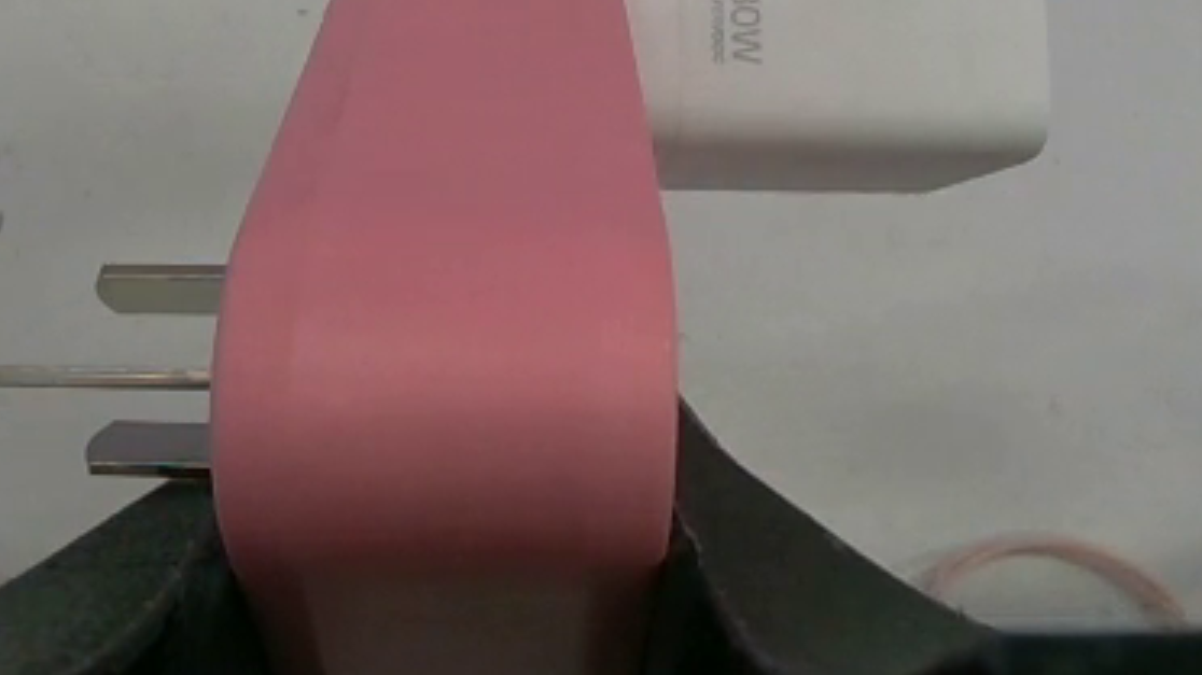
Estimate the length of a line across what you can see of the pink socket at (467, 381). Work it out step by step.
Real span ~ 3.1 cm
Edges: (214, 381), (676, 381)
Span in pixels = 676 - 214 = 462 px
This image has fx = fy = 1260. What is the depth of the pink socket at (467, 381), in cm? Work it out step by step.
Distance from the camera = focal length * real span / span in pixels = 1260 * 3.1 / 462 = 8.5 cm
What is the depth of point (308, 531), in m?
0.085
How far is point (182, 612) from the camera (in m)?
0.078
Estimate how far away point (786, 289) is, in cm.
40.8
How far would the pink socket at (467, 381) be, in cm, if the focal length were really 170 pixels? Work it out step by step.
Distance from the camera = focal length * real span / span in pixels = 170 * 3.1 / 462 = 1.1 cm
